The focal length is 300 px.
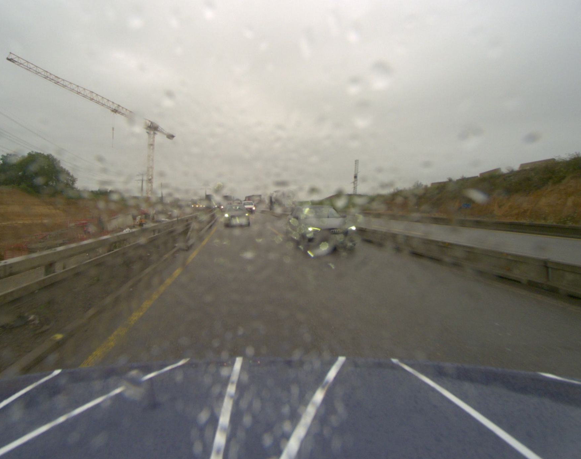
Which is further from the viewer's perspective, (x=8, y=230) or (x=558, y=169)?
(x=8, y=230)

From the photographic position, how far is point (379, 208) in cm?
4186

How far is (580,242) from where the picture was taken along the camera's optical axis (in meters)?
12.7

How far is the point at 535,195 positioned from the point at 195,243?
23.5 metres

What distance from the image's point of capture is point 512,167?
29.8 metres

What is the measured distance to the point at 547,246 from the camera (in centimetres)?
1172

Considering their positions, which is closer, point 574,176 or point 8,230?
point 574,176

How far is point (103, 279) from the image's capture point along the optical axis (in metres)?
4.70

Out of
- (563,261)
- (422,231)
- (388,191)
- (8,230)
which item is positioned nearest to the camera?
(563,261)

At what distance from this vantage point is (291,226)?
1205 centimetres

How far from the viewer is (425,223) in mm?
21373

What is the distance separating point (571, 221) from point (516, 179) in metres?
10.2

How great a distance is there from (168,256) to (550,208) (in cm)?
2451

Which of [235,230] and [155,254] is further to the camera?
[235,230]

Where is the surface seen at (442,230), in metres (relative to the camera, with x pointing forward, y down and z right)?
(17.53, -0.05, 7.67)

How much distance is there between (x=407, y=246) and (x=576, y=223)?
14221mm

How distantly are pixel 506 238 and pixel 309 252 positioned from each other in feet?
29.4

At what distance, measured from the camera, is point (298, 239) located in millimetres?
10923

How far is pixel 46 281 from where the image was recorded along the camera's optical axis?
359cm

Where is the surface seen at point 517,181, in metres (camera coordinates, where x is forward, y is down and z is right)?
(25.91, -3.72, 16.60)

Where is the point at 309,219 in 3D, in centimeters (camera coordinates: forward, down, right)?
(1286, -45, 65)

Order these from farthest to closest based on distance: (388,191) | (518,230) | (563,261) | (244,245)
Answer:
(388,191) → (518,230) → (244,245) → (563,261)

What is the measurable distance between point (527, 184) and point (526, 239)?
45.8 feet
